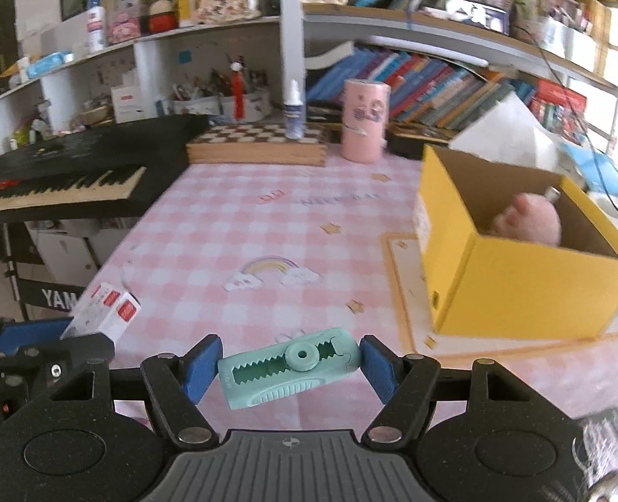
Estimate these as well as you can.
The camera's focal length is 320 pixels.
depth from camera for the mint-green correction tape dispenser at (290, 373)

12 centimetres.

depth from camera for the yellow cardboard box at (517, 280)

23 centimetres.

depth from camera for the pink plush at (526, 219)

32 centimetres.

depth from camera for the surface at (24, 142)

79 centimetres.

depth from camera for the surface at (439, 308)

29 centimetres.

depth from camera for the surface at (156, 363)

8 centimetres.

